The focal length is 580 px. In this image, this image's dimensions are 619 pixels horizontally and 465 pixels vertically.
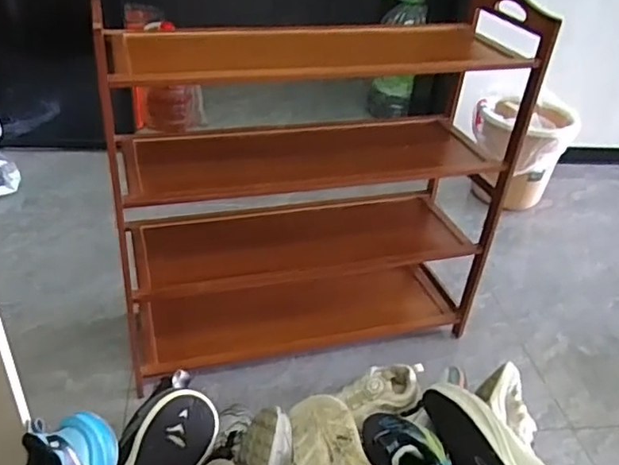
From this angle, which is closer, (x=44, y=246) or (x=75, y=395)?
(x=75, y=395)

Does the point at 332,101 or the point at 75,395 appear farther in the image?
the point at 332,101

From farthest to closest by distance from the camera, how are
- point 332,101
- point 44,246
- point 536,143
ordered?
1. point 332,101
2. point 536,143
3. point 44,246

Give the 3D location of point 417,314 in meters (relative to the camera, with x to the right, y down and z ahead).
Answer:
(0.228, 0.173, 1.236)

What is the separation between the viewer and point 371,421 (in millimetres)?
913

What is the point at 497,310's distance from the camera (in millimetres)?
1286

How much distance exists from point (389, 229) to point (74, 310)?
26.81 inches

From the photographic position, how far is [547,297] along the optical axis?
137.0 centimetres

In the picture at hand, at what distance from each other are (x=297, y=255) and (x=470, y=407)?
528 mm

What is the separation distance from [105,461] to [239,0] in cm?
230.5

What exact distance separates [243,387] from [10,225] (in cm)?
74.0

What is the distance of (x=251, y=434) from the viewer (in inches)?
32.46

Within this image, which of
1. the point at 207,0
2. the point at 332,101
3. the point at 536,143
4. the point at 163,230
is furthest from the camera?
the point at 207,0

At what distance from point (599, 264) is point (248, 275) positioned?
0.91m

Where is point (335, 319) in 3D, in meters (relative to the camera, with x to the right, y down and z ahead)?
(0.055, 0.187, 1.257)

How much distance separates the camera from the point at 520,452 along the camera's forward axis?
30.42 inches

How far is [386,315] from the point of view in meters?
1.24

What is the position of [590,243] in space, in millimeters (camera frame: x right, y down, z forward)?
(750, 30, 1581)

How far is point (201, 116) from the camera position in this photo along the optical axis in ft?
6.27

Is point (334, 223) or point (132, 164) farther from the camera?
point (334, 223)

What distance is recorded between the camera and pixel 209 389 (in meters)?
1.03

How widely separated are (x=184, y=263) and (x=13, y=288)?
357mm

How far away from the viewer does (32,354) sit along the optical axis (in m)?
1.06
